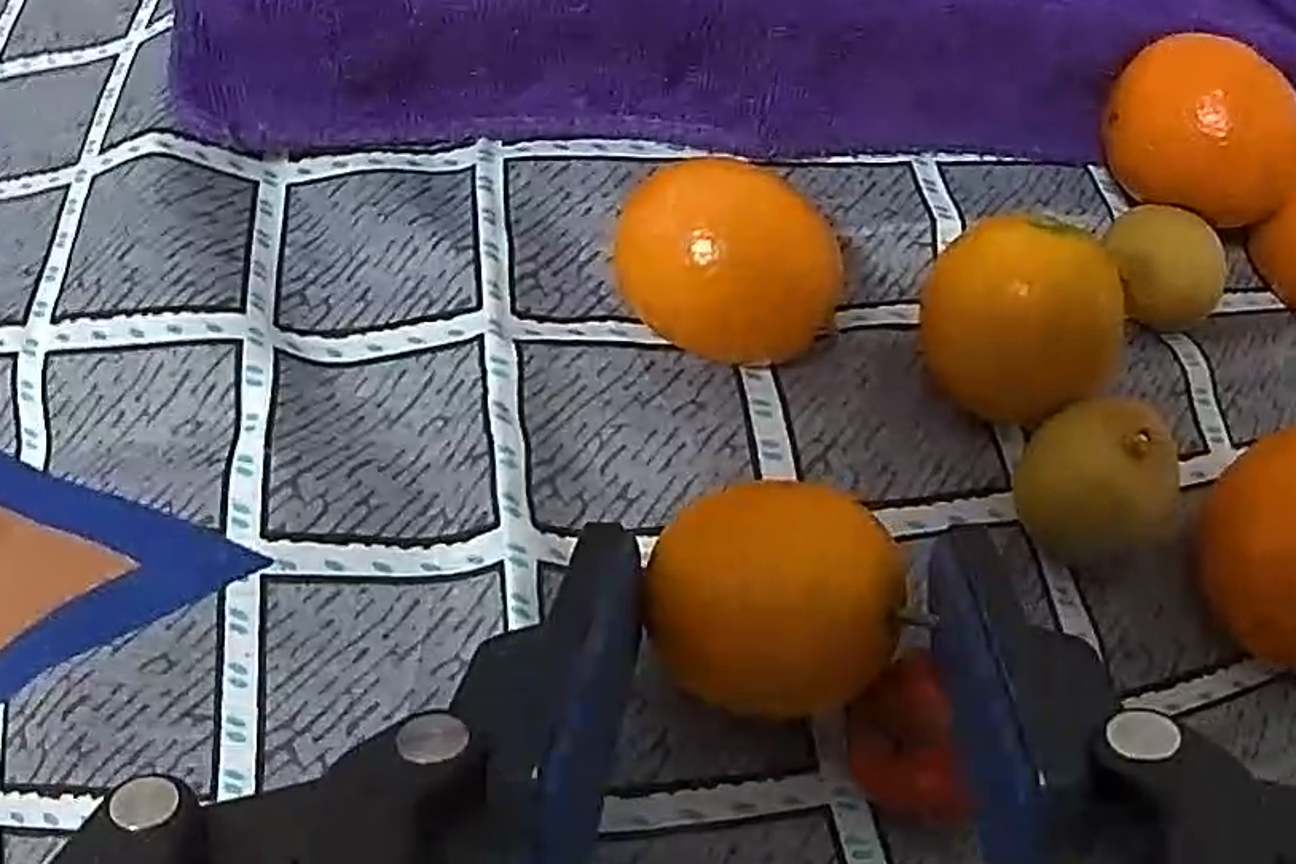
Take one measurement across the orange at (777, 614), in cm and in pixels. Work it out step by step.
Actual span: about 3.0 cm
Opposite edges: (777, 482), (777, 721)
Apparent span = 721 - 482 = 239 px
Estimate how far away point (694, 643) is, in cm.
11.1
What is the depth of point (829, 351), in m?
0.165
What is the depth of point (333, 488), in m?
0.131
